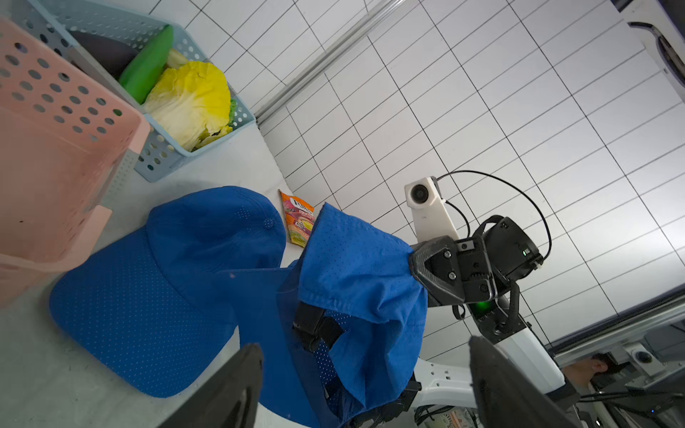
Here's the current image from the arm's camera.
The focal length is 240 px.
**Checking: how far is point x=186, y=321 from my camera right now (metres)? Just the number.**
0.265

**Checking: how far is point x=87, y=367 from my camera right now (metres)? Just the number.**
0.214

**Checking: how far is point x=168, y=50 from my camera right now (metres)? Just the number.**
0.422

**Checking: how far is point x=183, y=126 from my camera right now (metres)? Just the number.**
0.358

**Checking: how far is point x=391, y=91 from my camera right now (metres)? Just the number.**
0.714

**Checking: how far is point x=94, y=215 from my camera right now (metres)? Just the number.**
0.199

